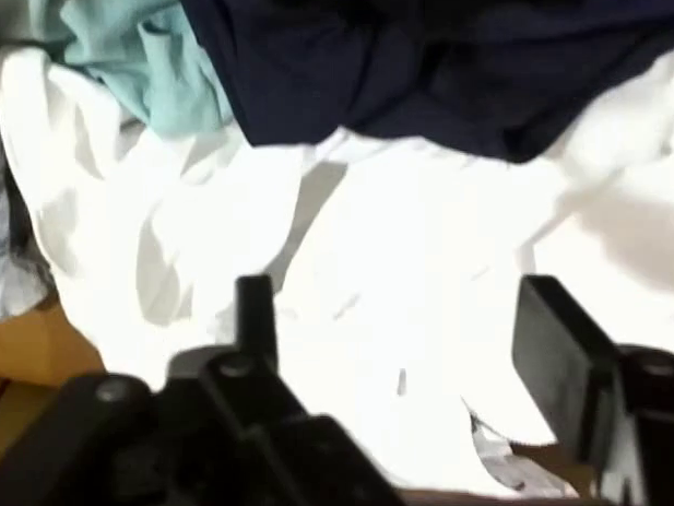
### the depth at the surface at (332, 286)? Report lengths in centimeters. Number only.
33.0

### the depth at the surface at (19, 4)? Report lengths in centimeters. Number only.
28.2

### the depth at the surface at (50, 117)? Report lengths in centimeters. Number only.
29.2

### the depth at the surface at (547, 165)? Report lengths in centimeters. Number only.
29.4

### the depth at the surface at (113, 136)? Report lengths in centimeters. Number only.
29.2

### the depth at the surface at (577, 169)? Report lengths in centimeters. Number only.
29.4

